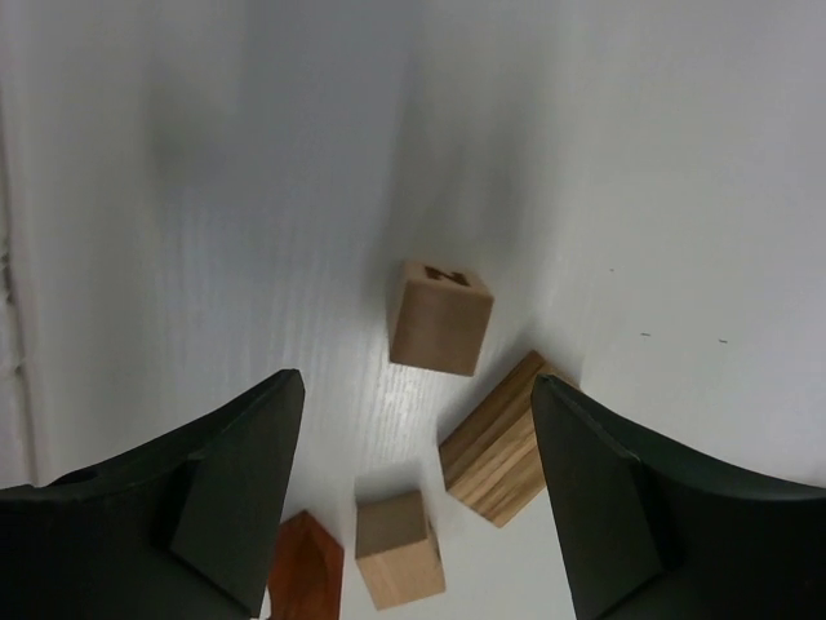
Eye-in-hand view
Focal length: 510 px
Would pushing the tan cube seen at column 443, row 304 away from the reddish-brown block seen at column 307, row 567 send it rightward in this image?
yes
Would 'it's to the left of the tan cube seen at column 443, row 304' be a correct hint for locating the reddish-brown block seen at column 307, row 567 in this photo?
yes
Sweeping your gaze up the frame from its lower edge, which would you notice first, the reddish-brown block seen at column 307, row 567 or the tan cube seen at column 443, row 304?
the reddish-brown block
